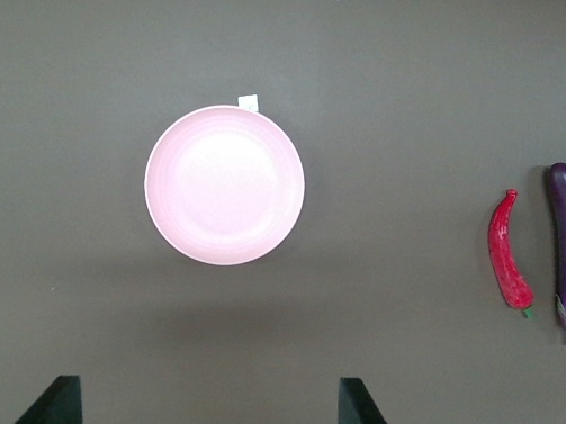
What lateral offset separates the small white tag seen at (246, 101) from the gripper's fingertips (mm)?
My estimate is 20mm right.
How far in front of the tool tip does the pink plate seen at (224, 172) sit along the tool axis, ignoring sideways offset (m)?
0.405m along the approach axis.
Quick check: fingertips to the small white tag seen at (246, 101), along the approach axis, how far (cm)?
Around 40.7cm forward.
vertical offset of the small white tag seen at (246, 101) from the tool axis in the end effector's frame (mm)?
It's 180mm up in the gripper's frame.
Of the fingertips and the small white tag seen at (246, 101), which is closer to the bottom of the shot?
The fingertips are nearer the bottom of the shot than the small white tag seen at (246, 101).
